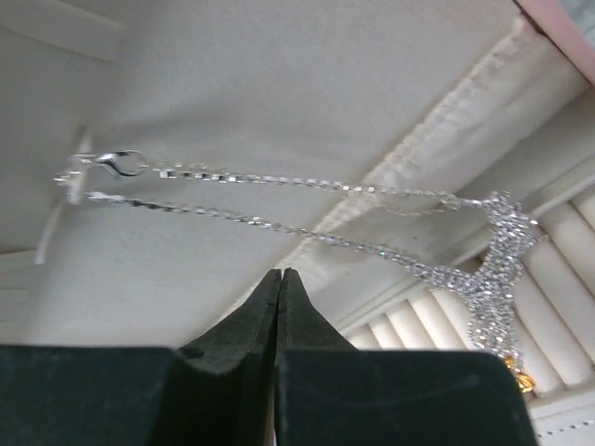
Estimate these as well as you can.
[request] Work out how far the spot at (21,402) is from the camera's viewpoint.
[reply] ~1.2 inches.
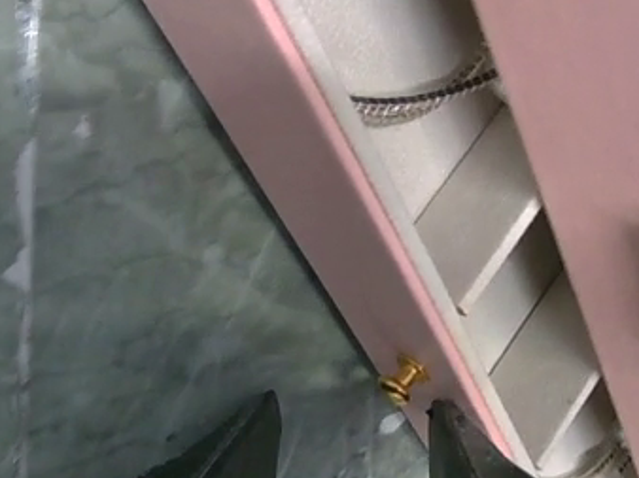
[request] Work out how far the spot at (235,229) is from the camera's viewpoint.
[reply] ~5.6 inches.
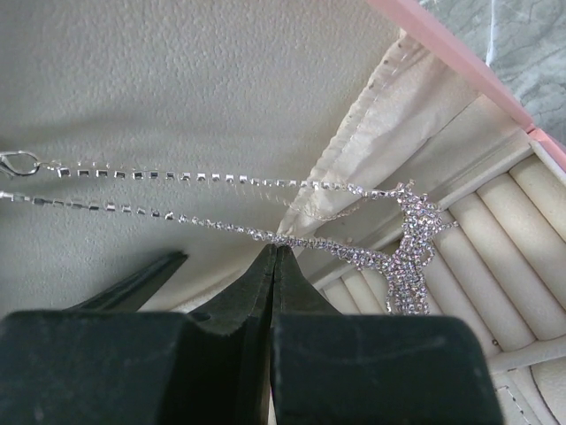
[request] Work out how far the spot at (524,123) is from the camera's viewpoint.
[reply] ~4.6 inches.
